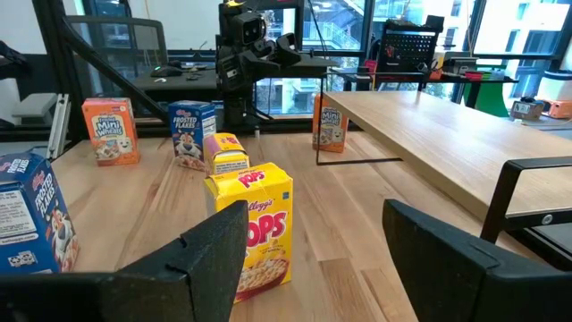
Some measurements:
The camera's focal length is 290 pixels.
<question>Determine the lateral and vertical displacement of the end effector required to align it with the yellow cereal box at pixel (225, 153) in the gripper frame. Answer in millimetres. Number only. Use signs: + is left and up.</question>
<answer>[82, -46]</answer>
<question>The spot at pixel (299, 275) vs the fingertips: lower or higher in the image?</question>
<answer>lower</answer>
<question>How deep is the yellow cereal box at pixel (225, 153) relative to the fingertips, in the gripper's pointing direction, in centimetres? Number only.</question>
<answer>19.8</answer>
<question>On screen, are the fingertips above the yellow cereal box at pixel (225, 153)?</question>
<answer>no</answer>
